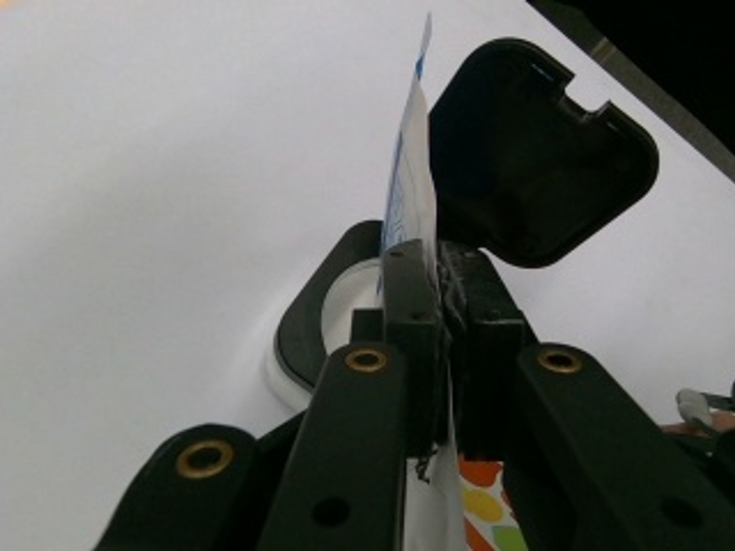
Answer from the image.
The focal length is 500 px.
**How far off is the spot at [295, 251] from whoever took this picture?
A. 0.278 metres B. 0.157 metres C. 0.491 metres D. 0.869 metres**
A. 0.278 metres

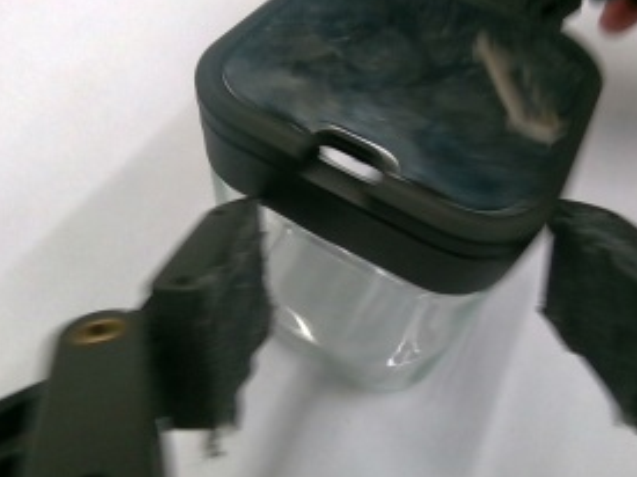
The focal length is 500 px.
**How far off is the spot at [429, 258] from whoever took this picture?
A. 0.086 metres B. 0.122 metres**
A. 0.086 metres

